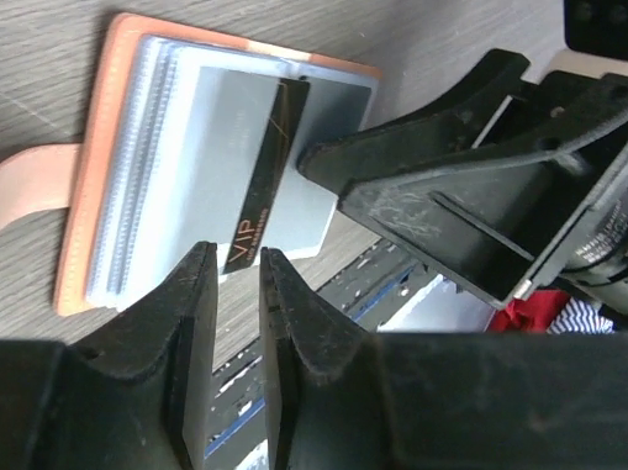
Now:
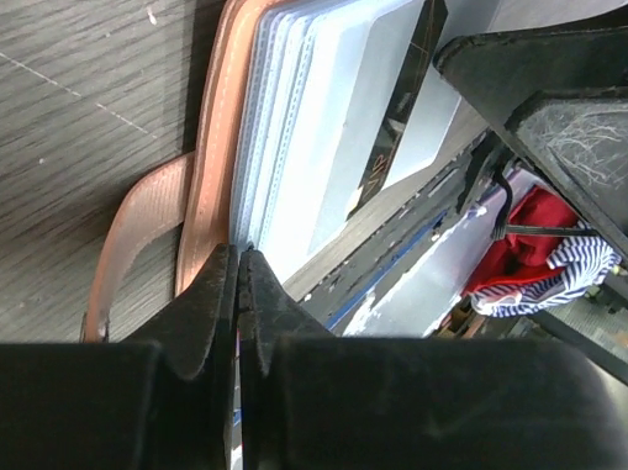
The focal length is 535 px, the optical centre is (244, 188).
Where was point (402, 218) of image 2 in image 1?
[363, 268]
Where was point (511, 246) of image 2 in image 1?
[510, 318]
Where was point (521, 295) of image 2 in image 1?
hidden
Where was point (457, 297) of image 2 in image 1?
hidden
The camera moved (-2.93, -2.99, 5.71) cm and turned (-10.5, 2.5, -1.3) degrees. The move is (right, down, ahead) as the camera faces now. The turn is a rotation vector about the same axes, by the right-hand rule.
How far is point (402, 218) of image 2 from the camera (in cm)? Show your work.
In image 1: (363, 268)
Lens distortion: small
Without the rotation = (363, 268) rotated by (10.5, -2.5, 1.3) degrees = (337, 171)
Shift in x = 337 - 402 = -65 px
Pixels from centre = 337 - 244 = 93 px
Depth = (focal length * move right - pixels from centre * move ahead) / shift = (535 * (-2.93) - 93 * 5.71) / (-65) = (-1567.55 - 531.03) / (-65) = -2098.58 / (-65) = 32.3 cm
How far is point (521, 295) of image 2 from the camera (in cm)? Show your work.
In image 1: hidden, so can't triangulate
Depth ≈ 79.4 cm
